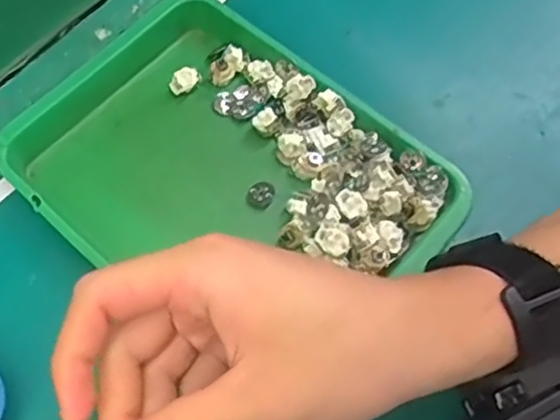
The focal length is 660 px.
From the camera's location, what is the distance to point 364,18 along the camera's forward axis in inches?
16.36

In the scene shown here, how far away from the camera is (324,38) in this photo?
405 mm

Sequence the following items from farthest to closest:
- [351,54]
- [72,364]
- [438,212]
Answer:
[351,54] > [438,212] > [72,364]

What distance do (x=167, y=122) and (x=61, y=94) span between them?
62mm

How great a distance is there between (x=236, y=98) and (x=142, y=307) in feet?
0.598

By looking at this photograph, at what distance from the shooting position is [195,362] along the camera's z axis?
27.4cm

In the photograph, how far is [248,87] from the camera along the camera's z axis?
386 millimetres

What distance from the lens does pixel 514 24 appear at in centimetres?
42.1

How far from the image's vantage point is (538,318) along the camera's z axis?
0.848ft

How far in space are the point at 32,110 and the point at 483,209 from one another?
254 millimetres

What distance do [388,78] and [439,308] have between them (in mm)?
176

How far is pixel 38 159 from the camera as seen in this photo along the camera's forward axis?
1.175 feet

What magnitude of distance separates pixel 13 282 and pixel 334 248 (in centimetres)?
17.0

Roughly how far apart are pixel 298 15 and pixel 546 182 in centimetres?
17.1

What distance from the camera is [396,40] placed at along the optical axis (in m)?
0.405

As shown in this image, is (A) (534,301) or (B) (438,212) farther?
(B) (438,212)

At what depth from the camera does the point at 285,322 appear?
235 mm

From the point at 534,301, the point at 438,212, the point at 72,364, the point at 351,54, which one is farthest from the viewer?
the point at 351,54

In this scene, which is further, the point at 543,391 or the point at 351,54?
the point at 351,54

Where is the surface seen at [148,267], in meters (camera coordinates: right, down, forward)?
(-0.048, 0.021, 0.235)

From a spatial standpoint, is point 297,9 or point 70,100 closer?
point 70,100

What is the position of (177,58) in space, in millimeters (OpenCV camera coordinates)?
(-63, -92, 394)

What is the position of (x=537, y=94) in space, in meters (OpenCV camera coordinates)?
(0.148, -0.067, 0.405)
